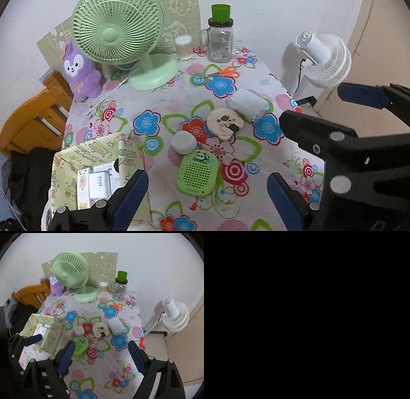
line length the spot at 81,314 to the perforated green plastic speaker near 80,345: 0.174 m
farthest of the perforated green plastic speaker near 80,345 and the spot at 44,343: The perforated green plastic speaker near 80,345
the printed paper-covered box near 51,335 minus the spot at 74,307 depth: -0.184 m
